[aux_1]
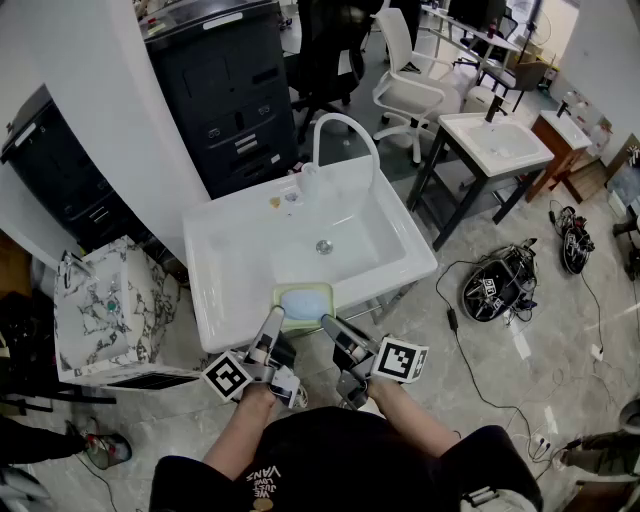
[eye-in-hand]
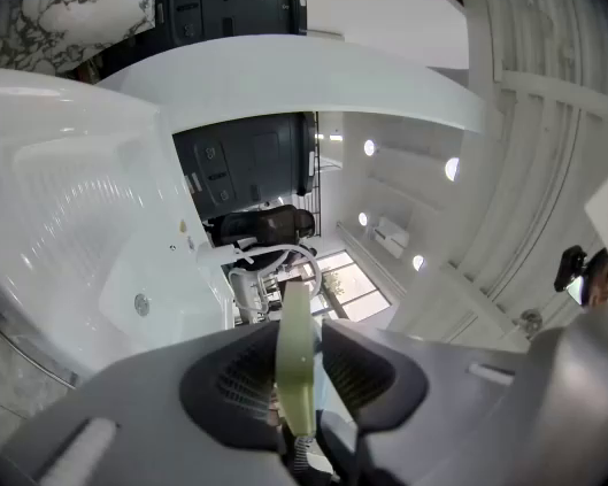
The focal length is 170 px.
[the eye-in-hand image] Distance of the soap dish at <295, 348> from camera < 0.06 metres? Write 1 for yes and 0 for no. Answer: 0
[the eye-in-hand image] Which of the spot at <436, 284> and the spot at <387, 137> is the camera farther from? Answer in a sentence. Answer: I'd go with the spot at <387, 137>.
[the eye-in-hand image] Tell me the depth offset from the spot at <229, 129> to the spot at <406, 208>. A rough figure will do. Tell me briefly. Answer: Roughly 4.4 metres farther from the camera.
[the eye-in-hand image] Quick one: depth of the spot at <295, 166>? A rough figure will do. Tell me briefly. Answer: 0.9 metres from the camera.
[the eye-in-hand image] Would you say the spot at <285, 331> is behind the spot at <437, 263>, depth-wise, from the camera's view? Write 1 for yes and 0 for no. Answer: 0
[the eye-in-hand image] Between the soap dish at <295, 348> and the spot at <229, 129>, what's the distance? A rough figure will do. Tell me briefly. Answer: Just about 0.8 metres.
